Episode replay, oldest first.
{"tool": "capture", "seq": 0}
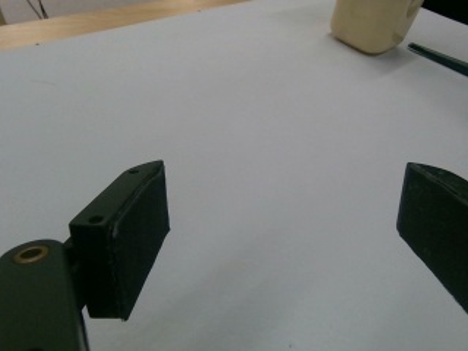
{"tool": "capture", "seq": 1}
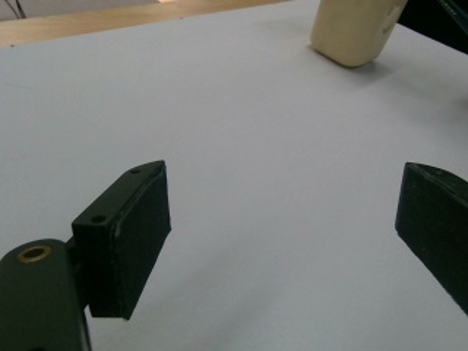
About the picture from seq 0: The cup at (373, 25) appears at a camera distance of 0.361 metres.
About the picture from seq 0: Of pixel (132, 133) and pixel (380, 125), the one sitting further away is pixel (380, 125).
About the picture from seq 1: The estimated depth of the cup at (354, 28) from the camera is 0.368 metres.
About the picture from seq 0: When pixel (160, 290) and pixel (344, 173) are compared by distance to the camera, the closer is pixel (160, 290).
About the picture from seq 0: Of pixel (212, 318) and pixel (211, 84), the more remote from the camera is pixel (211, 84).
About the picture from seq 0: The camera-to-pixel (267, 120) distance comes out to 0.274 metres.
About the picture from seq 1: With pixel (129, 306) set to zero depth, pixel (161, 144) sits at 0.175 metres.
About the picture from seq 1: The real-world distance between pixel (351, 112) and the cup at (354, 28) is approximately 0.116 metres.
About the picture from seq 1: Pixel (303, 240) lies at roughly 0.207 metres from the camera.
